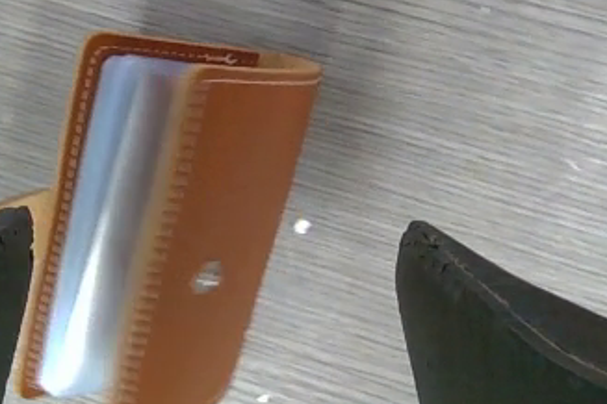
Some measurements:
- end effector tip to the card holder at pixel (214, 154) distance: 2.3 cm.
